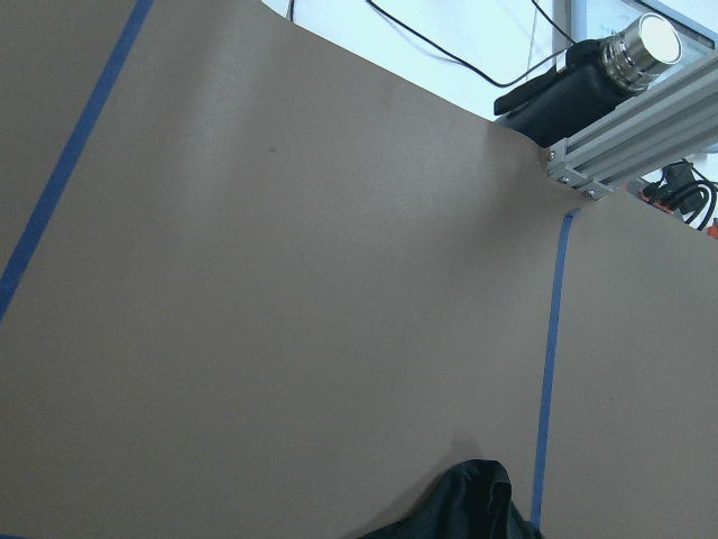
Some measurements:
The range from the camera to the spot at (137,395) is 31.8 centimeters.
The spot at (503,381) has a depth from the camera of 42.1 centimeters.
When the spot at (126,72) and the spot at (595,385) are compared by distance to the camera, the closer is the spot at (126,72).
